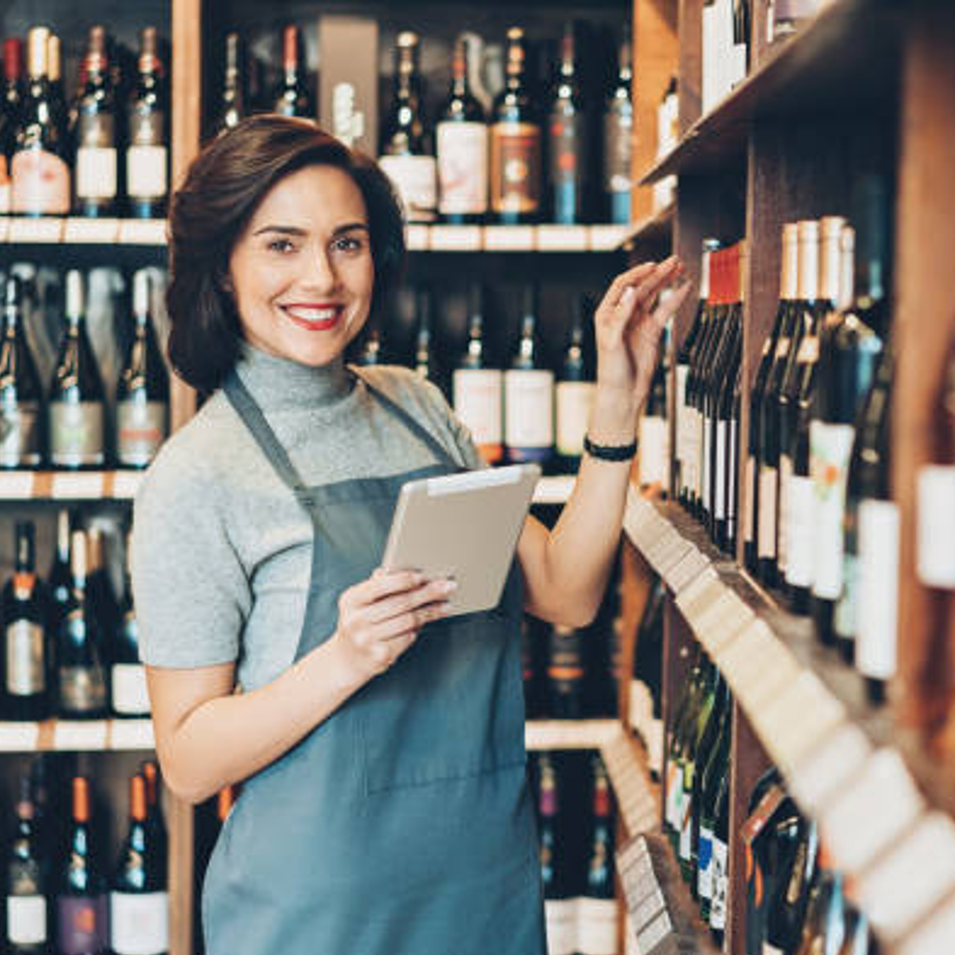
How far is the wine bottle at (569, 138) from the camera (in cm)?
314.3
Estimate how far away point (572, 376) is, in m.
3.127
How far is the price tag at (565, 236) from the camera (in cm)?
301.6
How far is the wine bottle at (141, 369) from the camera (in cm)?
314.3
